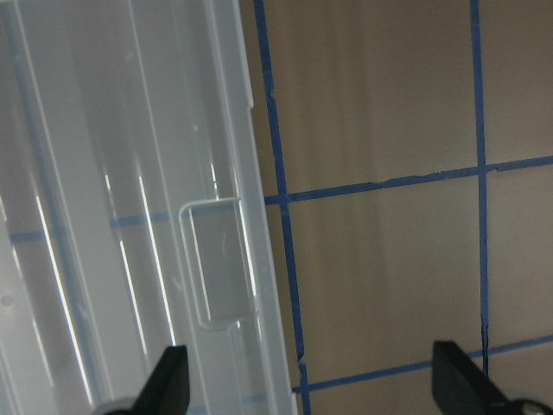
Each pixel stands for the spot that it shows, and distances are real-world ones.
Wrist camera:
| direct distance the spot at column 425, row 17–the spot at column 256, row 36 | 18.5 cm |
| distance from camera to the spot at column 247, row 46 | 41.6 cm |
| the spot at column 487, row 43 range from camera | 44.7 cm |
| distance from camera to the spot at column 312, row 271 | 47.4 cm |
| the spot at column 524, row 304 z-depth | 52.1 cm |
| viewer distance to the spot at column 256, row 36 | 41.5 cm |
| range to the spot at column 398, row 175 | 46.4 cm |
